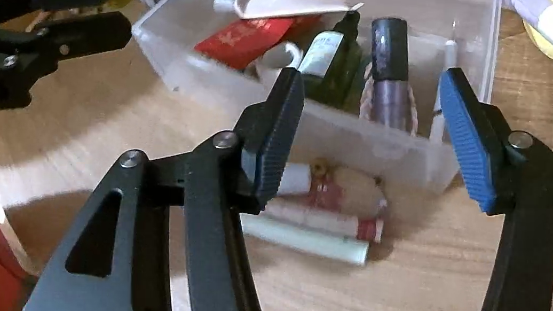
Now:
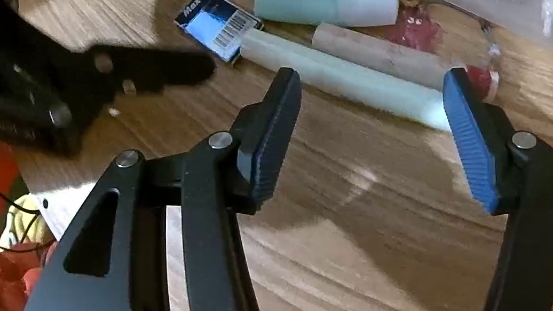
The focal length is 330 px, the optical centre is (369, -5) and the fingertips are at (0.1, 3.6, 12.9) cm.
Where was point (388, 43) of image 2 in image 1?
[304, 206]
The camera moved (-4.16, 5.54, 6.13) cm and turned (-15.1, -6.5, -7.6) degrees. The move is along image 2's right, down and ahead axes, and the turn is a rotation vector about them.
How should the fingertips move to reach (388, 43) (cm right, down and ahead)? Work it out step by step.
Same point in image 1: (304, 206)
Lens distortion: too large to triangulate
Depth ≈ 14.4 cm
Right of the camera = (x - centre x) * depth / focal length = (388 - 369) * 14.4 / 330 = 0.8 cm
Down from the camera = (y - centre y) * depth / focal length = (43 - (-5)) * 14.4 / 330 = 2.1 cm
From the fingertips = (right, down, depth) - fingertips = (0.8, 2.1, 14.4) - (0.1, 3.6, 12.9) = (0.7, -1.5, 1.5) cm
If I closed now, would that point be between the fingertips? no
